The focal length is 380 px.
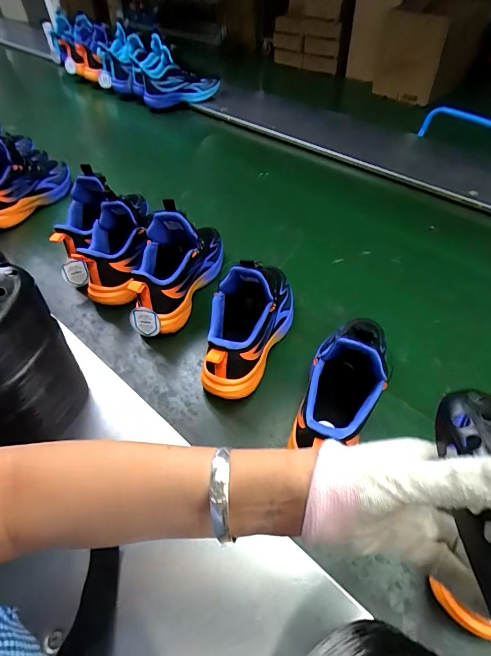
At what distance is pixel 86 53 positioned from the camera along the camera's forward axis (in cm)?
136.9

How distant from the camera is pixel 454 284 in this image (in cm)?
68.4

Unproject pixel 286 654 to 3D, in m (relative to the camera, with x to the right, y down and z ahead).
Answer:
(0.036, 0.288, 0.332)

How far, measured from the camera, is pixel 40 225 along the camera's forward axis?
2.807ft

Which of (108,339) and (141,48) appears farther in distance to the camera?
(141,48)

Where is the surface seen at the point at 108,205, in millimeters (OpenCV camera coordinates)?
(-224, -199, 612)

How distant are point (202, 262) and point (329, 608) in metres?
0.49

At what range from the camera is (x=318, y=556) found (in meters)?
0.40

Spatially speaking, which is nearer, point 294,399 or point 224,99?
point 294,399

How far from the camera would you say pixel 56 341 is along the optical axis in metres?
0.43

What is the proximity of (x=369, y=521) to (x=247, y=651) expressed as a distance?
22.7 cm

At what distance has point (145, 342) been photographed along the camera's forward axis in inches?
23.45

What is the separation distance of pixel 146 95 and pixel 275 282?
1023 mm

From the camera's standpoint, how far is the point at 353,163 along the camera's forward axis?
95.6cm

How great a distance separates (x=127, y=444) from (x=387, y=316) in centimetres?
51.2

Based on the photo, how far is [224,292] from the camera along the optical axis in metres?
0.51

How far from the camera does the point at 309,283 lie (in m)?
0.70

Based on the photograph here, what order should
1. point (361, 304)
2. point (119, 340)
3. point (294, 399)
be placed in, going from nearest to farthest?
point (294, 399) → point (119, 340) → point (361, 304)

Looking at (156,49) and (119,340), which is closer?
(119,340)

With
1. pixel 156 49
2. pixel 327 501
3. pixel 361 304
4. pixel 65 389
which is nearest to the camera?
pixel 327 501

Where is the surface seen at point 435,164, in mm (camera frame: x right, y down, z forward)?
(778, -668, 1538)

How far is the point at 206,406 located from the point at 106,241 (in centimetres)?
36.9

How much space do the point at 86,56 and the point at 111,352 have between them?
4.480ft
